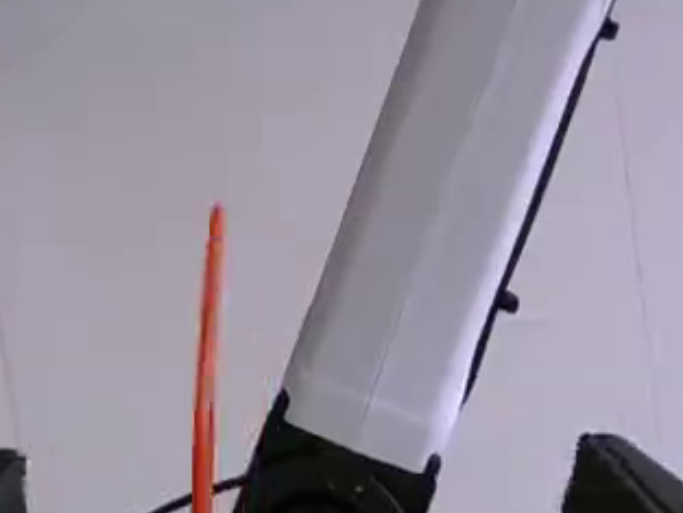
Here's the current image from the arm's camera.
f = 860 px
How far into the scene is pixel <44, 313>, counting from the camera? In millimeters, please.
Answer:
817 mm or so.
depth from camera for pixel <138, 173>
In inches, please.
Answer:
The camera is 31.1 in from pixel <138, 173>.
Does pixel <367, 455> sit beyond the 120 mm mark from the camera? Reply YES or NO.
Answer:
YES.
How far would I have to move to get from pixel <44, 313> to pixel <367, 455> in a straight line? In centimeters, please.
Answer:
About 62.1 cm, straight-line.
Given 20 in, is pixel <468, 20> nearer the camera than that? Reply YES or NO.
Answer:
YES.
